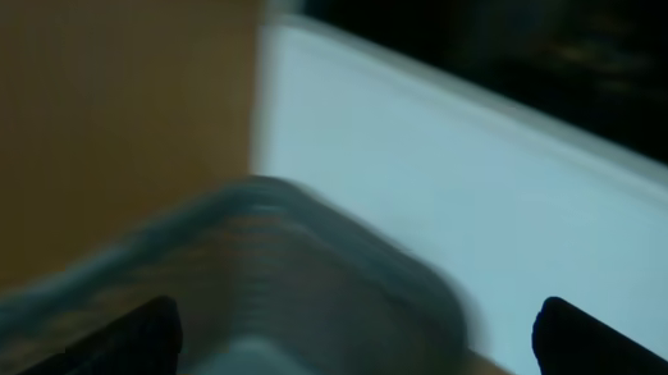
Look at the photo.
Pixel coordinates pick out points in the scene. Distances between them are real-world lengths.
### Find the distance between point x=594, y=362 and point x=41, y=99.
I'd say 53.4 centimeters.

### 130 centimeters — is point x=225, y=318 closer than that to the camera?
Yes.

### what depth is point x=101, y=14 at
45.7 centimeters, roughly.

